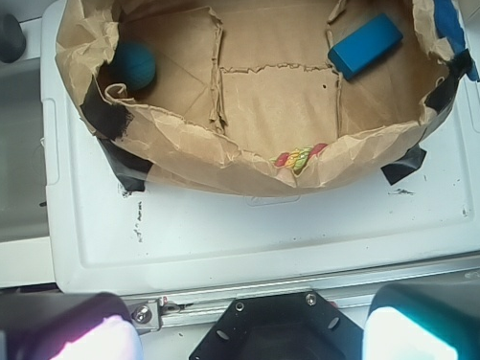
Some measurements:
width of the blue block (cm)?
Around 3.2 centimetres, I'd say.

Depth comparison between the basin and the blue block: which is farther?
Probably the basin.

